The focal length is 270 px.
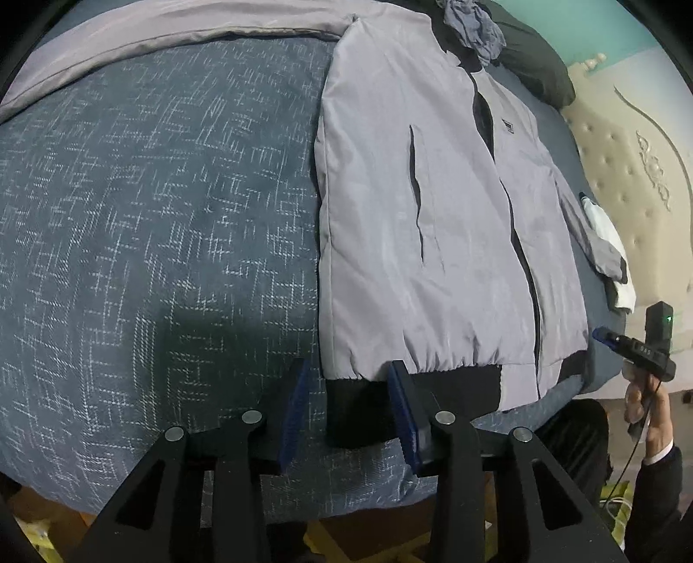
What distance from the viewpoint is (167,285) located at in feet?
0.35

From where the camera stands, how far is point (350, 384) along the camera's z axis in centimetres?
13.1

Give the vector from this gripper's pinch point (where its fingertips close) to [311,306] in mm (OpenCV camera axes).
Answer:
(-20, -26, 11)

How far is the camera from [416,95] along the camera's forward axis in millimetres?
234

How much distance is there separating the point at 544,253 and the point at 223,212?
0.39 metres

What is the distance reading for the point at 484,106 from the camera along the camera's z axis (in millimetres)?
330

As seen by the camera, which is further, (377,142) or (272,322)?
(377,142)

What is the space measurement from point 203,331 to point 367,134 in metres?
0.18

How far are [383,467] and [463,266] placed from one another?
0.16 metres

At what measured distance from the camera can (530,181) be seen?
348mm

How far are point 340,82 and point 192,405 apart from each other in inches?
9.68

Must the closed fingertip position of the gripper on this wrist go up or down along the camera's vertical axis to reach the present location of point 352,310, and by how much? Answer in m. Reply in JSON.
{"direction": "up", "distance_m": 0.025}

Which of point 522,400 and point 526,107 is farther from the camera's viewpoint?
point 526,107

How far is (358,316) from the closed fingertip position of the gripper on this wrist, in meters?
0.02

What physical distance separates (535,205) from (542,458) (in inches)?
16.62

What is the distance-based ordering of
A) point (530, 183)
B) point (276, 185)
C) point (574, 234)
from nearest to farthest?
point (276, 185)
point (530, 183)
point (574, 234)

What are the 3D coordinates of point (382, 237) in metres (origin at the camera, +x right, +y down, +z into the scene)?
(0.020, -0.033, 0.159)

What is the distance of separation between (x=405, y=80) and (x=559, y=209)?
0.39 meters

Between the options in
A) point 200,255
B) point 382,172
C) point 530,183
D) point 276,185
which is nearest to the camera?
point 200,255

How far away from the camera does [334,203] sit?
0.489 ft

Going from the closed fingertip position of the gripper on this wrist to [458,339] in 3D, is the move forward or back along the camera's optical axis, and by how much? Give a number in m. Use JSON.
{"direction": "forward", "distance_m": 0.035}

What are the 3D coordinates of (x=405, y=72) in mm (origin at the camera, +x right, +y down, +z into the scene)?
(68, -261, 233)

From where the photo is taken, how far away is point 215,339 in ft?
0.38

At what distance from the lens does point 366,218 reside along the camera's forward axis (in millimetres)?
152

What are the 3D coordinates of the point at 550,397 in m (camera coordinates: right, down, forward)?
(0.296, 0.157, 0.284)

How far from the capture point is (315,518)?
11.5cm

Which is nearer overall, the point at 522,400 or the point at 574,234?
the point at 522,400
